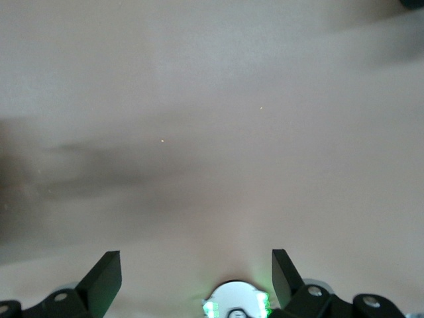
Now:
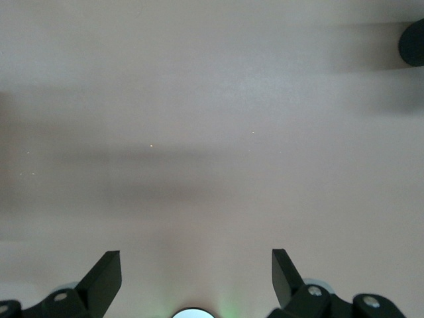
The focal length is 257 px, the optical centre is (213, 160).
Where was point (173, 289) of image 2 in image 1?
[208, 268]
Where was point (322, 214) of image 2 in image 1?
[338, 173]
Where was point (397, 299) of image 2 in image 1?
[412, 235]
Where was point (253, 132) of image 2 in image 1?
[261, 107]
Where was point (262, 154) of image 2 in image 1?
[272, 128]
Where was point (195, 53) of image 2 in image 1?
[188, 37]
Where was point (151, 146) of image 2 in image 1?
[162, 141]
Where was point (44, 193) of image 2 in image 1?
[64, 208]
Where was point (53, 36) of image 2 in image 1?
[34, 45]
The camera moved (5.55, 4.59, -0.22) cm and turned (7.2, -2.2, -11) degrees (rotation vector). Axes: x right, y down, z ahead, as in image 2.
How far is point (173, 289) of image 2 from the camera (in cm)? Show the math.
Same point in image 1: (208, 268)
Lens distortion: small
Corrected for the turn = (208, 268) rotated by (-7.2, 2.2, 11) degrees = (193, 306)
Shift in x = 193 − 173 = 20 px
Pixels from centre = 193 − 213 = -20 px
Depth = (focal length × move right − pixels from centre × move ahead) ÷ shift = (257 × 5.55 − (-20) × (-0.22)) ÷ 20 = (1426.35 − 4.4) ÷ 20 = 1421.95 ÷ 20 = 71.1 cm
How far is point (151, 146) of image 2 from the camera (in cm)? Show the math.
Same point in image 1: (162, 141)
Lens distortion: small
Corrected for the turn = (162, 141) rotated by (-7.2, 2.2, 11) degrees = (174, 165)
Shift in x = 174 − 151 = 23 px
Pixels from centre = 174 − 213 = -39 px
Depth = (focal length × move right − pixels from centre × move ahead) ÷ shift = (257 × 5.55 − (-39) × (-0.22)) ÷ 23 = (1426.35 − 8.58) ÷ 23 = 1417.77 ÷ 23 = 61.6 cm
